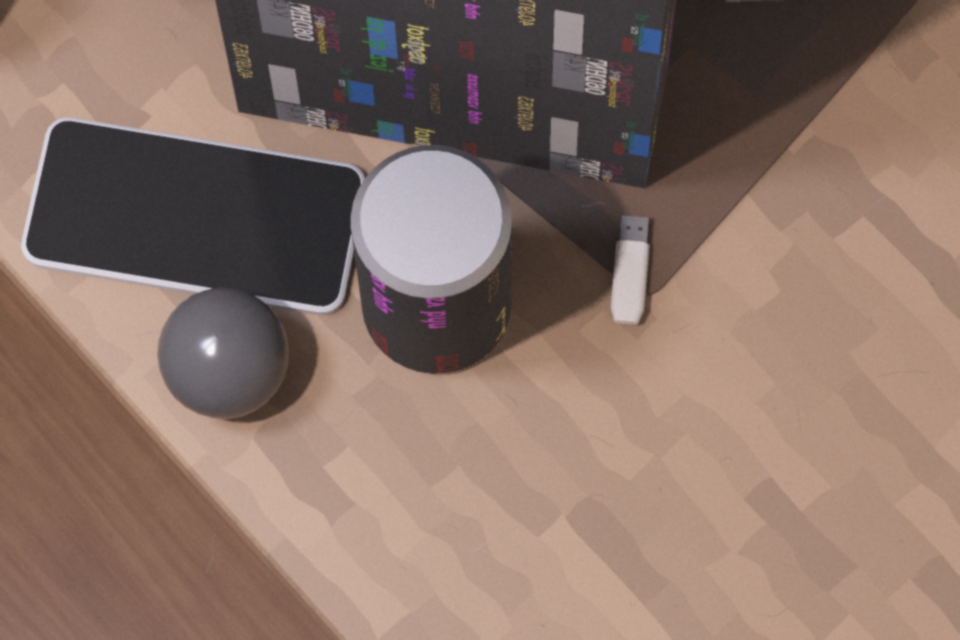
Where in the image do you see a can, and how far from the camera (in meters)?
[433, 258], 1.484 meters

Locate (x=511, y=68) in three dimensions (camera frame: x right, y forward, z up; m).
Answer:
(0.013, 1.507, 0.104)

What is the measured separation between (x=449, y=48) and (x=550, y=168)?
13.3cm

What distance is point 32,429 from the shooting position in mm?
2525

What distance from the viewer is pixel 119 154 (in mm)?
1618

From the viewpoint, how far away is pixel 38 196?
63.50 inches

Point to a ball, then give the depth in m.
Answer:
(223, 353), 1.542 m

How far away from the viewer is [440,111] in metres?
1.574

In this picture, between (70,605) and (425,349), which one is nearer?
(425,349)

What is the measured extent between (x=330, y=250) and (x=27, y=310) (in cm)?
97.9

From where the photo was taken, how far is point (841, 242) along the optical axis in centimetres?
161.2

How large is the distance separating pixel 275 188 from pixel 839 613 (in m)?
0.311

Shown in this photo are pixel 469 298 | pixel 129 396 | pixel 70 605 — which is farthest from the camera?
pixel 70 605

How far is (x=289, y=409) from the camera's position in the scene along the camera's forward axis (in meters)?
1.592

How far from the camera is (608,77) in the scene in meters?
1.494

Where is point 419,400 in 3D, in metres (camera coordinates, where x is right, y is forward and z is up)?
(-0.026, 1.593, -0.035)

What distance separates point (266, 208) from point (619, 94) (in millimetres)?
188

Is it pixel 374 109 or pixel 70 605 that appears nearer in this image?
pixel 374 109

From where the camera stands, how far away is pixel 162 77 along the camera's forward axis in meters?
1.637
